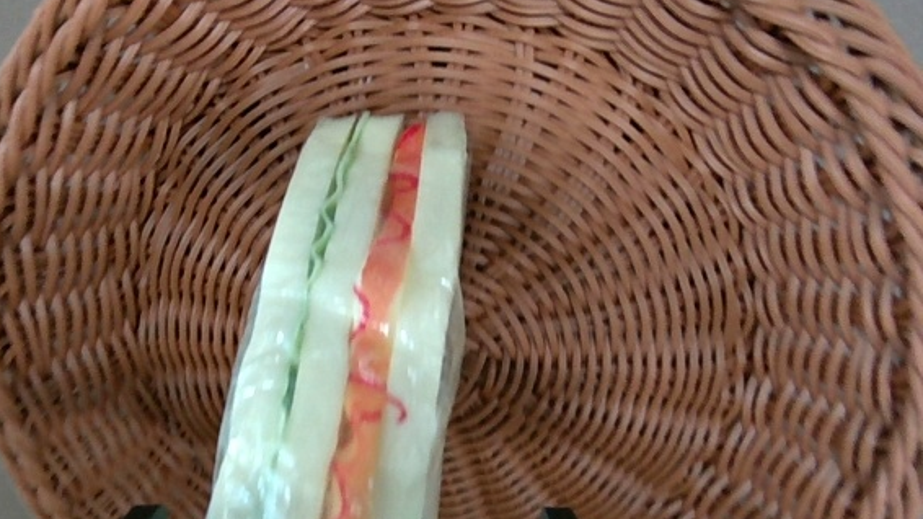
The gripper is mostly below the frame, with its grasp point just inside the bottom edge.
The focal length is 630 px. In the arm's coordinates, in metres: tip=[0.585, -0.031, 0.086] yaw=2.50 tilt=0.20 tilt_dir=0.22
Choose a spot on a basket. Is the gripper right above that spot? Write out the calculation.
Basket: pixel (688, 102)
Where the gripper would land: (358, 516)
Gap right in the picture ≈ 0.090 m
Gap up in the picture ≈ 0.101 m
Picture right, in the arm's axes = (cos(yaw), sin(yaw)) = (cos(2.50), sin(2.50)) = (-0.801, 0.598)
Picture up, in the arm's axes = (-sin(yaw), cos(yaw)) = (-0.598, -0.801)
Move = gap right × picture right + gap up × picture up = 0.090 × (-0.801, 0.598) + 0.101 × (-0.598, -0.801) = (-0.132, -0.027) m
New position = tip + move = (0.585, -0.031) + (-0.132, -0.027) = (0.453, -0.058) m
Length of the move = √((-0.132)² + (-0.027)²) = 0.135 m
Lined up (within 0.02 m)? 0.135 ≥ 0.02, so no
